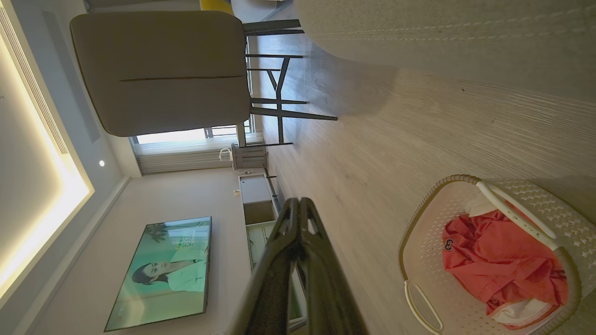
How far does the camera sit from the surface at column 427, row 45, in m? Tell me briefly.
0.18 m or so.
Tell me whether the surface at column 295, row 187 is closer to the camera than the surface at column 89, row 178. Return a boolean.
true
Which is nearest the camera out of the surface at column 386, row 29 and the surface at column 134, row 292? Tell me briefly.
the surface at column 386, row 29
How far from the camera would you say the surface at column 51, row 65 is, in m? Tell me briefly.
Somewhere near 2.30 m.
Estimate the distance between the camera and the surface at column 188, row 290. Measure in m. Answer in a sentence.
The camera is 1.89 m from the surface at column 188, row 290.
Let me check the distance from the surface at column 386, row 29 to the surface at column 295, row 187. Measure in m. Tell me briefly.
Estimated: 1.83 m.
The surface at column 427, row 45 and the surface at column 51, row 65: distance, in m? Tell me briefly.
Looks like 3.55 m.
